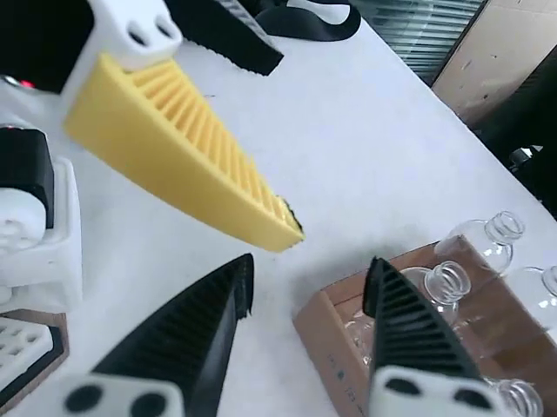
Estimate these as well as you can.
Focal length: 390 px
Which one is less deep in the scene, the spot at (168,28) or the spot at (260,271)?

The spot at (168,28)

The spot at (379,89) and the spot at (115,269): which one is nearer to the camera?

The spot at (115,269)

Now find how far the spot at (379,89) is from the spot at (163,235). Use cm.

About 35.4 cm

